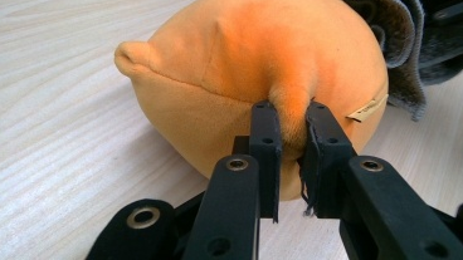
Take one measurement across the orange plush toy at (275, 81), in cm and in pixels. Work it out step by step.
Real size ≈ 11.3 cm
Edge pixels: (171, 143), (368, 27)
Size in pixels = sqrt((368 - 171)^2 + (143 - 27)^2) = 229 px
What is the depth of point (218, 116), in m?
0.108
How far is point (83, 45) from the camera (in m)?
0.199
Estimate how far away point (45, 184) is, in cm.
14.0
